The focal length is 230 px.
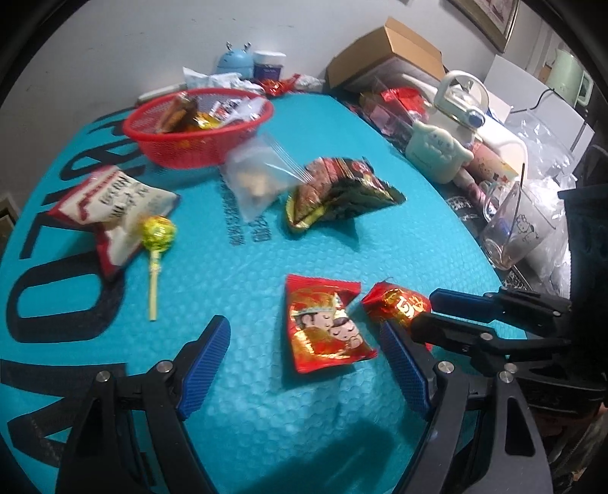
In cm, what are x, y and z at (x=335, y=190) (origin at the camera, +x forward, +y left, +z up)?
(17.9, -2.6, 5.3)

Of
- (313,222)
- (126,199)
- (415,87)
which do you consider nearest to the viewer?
(126,199)

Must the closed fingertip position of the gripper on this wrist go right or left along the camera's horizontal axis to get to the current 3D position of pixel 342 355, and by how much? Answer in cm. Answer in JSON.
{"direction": "right", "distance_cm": 2.3}

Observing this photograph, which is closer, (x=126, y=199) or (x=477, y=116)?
(x=126, y=199)

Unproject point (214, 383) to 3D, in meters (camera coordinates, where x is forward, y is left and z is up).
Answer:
(0.118, 0.053, -0.076)

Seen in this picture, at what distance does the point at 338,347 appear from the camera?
0.413 feet

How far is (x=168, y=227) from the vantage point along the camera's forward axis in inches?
5.95

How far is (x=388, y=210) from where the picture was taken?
240 millimetres

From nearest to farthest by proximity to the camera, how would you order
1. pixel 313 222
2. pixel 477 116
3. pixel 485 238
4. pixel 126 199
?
pixel 126 199 < pixel 313 222 < pixel 477 116 < pixel 485 238

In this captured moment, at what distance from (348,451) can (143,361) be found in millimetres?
141

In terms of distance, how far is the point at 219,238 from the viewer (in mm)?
179

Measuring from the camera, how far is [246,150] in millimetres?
197

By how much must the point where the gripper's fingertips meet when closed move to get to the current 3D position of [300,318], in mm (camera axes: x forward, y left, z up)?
(5, 1, -2)

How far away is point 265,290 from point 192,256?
0.206 feet

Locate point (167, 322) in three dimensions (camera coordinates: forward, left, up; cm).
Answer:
(13.2, 9.0, -4.4)

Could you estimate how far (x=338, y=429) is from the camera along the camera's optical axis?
11.4cm

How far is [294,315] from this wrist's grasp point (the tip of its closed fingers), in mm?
8

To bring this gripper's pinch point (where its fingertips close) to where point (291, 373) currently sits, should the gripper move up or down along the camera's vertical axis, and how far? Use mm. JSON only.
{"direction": "down", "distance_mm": 37}

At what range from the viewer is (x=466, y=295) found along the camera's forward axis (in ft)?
0.450

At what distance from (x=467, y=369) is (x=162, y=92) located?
65.2cm

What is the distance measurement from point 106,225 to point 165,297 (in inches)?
2.73

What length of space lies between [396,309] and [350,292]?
0.107ft

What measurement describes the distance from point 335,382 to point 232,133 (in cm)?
21.7

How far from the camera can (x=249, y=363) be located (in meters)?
0.130

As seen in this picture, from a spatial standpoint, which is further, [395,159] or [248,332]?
[395,159]

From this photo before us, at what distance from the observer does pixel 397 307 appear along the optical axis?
14.0cm

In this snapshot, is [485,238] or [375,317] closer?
[375,317]
